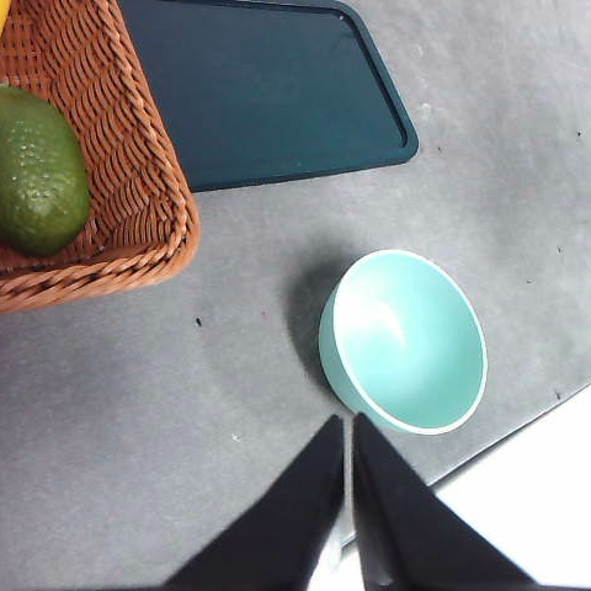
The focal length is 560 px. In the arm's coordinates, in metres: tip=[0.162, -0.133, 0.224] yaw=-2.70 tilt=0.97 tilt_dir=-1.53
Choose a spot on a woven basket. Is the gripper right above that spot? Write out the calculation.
Woven basket: at (132, 185)
Spot straight below the gripper: (146, 531)
Error right in the picture ≈ -0.046 m
Error up in the picture ≈ 0.164 m
Picture right, in the arm's axes = (cos(yaw), sin(yaw)) = (cos(-2.70), sin(-2.70)) = (-0.904, -0.427)
Picture up, in the arm's axes = (-sin(yaw), cos(yaw)) = (0.427, -0.904)
Move = error right * picture right + error up * picture up = -0.046 * (-0.904, -0.427) + 0.164 * (0.427, -0.904) = (0.112, -0.129) m
New position = tip + move = (0.162, -0.133) + (0.112, -0.129) = (0.274, -0.262) m
Length of the move = sqrt(0.112^2 + (-0.129)^2) = 0.171 m
Lined up (within 0.02 m)? 0.171 >= 0.02, so no
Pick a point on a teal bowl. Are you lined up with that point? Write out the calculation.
Teal bowl: at (404, 341)
Spot straight below the gripper: (146, 531)
Error right in the picture ≈ 0.164 m
Error up in the picture ≈ 0.139 m
Picture right, in the arm's axes = (cos(yaw), sin(yaw)) = (cos(-2.70), sin(-2.70)) = (-0.904, -0.427)
Picture up, in the arm's axes = (-sin(yaw), cos(yaw)) = (0.427, -0.904)
Move = error right * picture right + error up * picture up = 0.164 * (-0.904, -0.427) + 0.139 * (0.427, -0.904) = (-0.089, -0.196) m
New position = tip + move = (0.162, -0.133) + (-0.089, -0.196) = (0.073, -0.329) m
Length of the move = sqrt((-0.089)^2 + (-0.196)^2) = 0.215 m
Lined up (within 0.02 m)? 0.215 >= 0.02, so no
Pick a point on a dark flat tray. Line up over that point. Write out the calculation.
Dark flat tray: at (260, 92)
Spot straight below the gripper: (146, 531)
Error right in the picture ≈ 0.029 m
Error up in the picture ≈ 0.310 m
Picture right, in the arm's axes = (cos(yaw), sin(yaw)) = (cos(-2.70), sin(-2.70)) = (-0.904, -0.427)
Picture up, in the arm's axes = (-sin(yaw), cos(yaw)) = (0.427, -0.904)
Move = error right * picture right + error up * picture up = 0.029 * (-0.904, -0.427) + 0.310 * (0.427, -0.904) = (0.106, -0.293) m
New position = tip + move = (0.162, -0.133) + (0.106, -0.293) = (0.268, -0.426) m
Length of the move = sqrt(0.106^2 + (-0.293)^2) = 0.312 m
Lined up before moving (within 0.02 m)? 0.312 >= 0.02, so no
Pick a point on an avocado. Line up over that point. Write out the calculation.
Avocado: at (24, 168)
Spot straight below the gripper: (146, 531)
Error right in the picture ≈ -0.092 m
Error up in the picture ≈ 0.140 m
Picture right, in the arm's axes = (cos(yaw), sin(yaw)) = (cos(-2.70), sin(-2.70)) = (-0.904, -0.427)
Picture up, in the arm's axes = (-sin(yaw), cos(yaw)) = (0.427, -0.904)
Move = error right * picture right + error up * picture up = -0.092 * (-0.904, -0.427) + 0.140 * (0.427, -0.904) = (0.143, -0.087) m
New position = tip + move = (0.162, -0.133) + (0.143, -0.087) = (0.305, -0.220) m
Length of the move = sqrt(0.143^2 + (-0.087)^2) = 0.167 m
Lined up before moving (within 0.02 m)? 0.167 >= 0.02, so no
